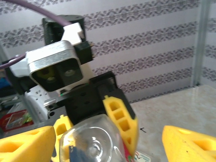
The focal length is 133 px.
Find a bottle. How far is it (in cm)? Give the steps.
Pixel: (92, 142)
Opposite edges: (61, 138), (121, 138)
Span in pixels = 121 - 61 = 60 px
Actual span: about 4.7 cm
Distance = focal length * actual span / span in pixels = 133 * 4.7 / 60 = 10.4 cm
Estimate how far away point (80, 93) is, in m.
0.16
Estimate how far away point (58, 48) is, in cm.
11.1
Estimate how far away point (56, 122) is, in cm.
13.9
